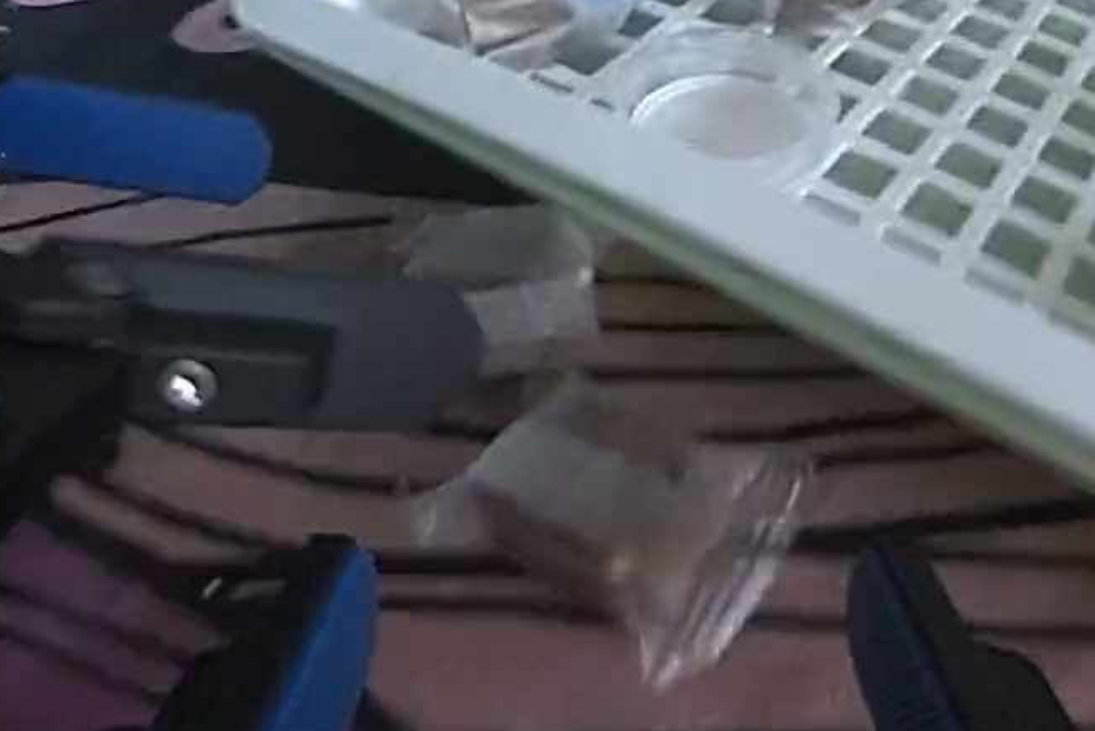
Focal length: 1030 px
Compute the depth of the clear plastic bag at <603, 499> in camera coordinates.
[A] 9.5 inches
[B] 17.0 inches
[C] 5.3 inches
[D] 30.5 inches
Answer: [C]
